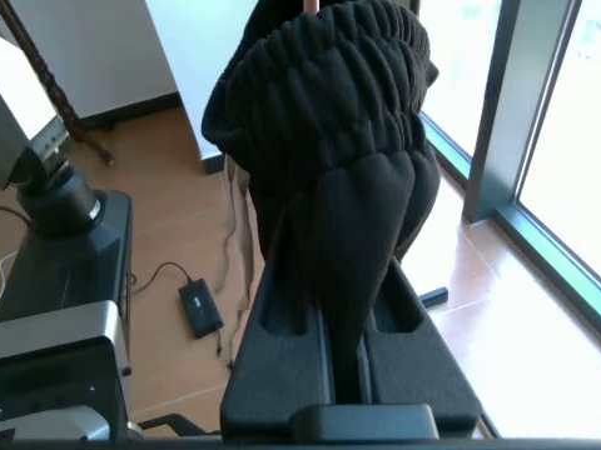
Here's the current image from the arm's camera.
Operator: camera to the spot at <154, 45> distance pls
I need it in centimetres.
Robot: I'd estimate 249.3 centimetres.
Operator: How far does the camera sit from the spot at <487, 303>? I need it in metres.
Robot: Close to 1.248 metres.
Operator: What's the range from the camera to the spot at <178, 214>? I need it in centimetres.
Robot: 192.1 centimetres, roughly.
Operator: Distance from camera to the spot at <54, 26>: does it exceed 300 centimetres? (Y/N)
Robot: N
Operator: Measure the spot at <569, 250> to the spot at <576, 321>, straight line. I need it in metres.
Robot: 0.245 metres
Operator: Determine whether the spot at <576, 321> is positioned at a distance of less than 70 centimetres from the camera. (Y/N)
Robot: N
